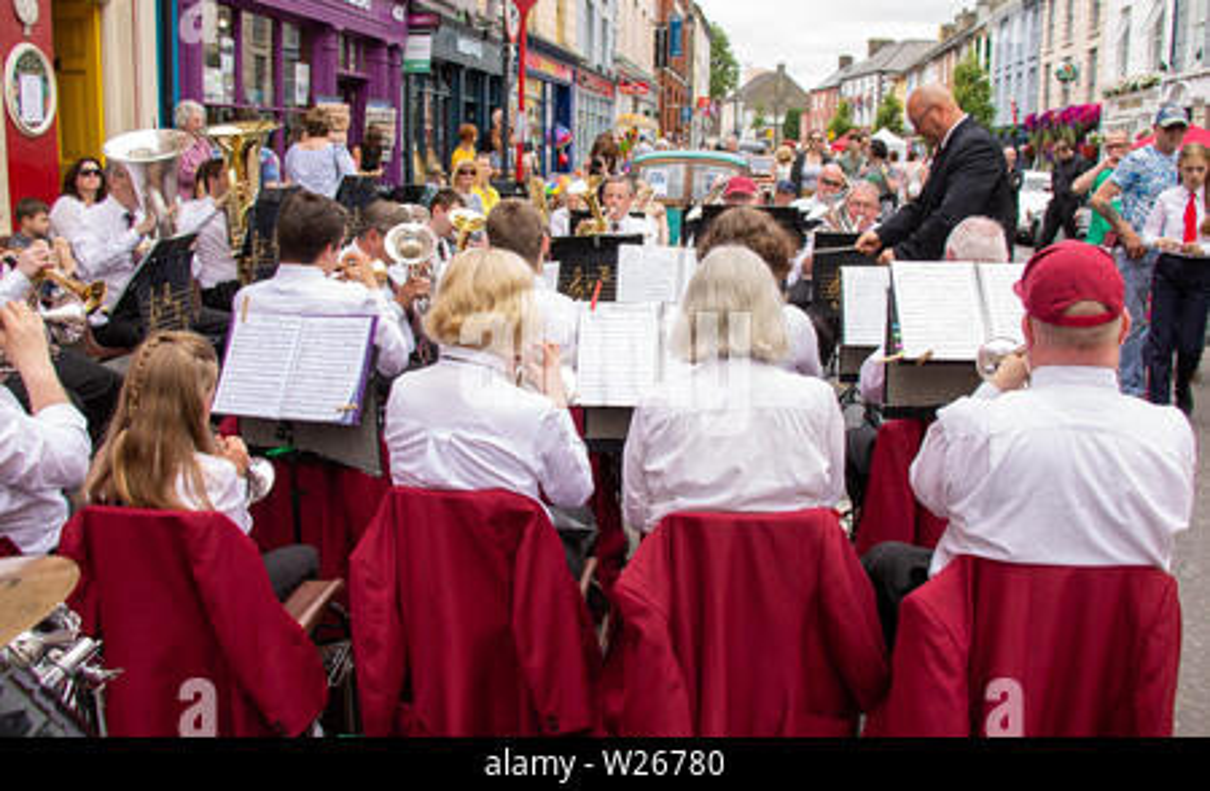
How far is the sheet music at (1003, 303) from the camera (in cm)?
402.0
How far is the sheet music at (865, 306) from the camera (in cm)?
483.2
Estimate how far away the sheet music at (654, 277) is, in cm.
562.5
